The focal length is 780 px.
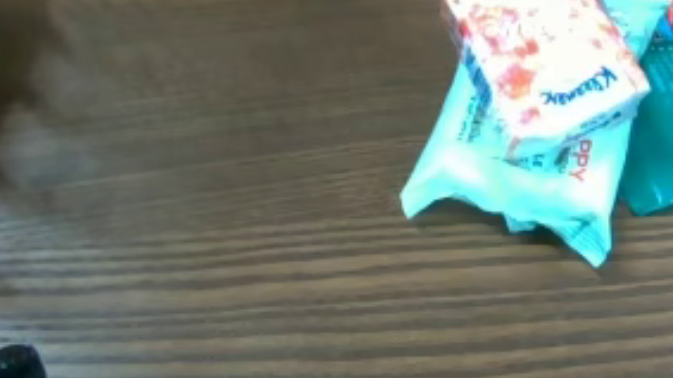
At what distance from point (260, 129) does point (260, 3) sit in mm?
71

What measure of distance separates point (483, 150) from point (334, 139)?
6.8 cm

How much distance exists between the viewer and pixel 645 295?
0.933 ft

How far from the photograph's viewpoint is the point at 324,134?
1.070ft

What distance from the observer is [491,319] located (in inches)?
11.18

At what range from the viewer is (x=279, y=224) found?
0.307 meters

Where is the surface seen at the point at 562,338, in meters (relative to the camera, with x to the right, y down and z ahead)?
(0.082, 0.054, 0.279)

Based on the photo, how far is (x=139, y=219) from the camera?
31.2 cm

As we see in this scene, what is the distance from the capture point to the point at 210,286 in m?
0.297

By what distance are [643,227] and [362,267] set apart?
0.112m

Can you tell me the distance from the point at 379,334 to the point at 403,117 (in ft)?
0.308

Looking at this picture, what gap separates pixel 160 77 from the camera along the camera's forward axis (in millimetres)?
344

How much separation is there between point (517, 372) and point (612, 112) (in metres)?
0.100

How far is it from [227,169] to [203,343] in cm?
7.1

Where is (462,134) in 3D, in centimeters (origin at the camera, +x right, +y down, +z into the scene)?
(4.8, -2.1, 29.1)

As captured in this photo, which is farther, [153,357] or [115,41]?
[115,41]

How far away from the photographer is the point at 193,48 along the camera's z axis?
0.352 metres

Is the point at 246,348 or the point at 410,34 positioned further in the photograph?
the point at 410,34

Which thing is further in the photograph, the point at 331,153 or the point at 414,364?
the point at 331,153

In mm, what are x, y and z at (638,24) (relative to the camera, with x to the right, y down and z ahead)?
(127, -69, 308)

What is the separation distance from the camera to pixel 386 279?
0.294m
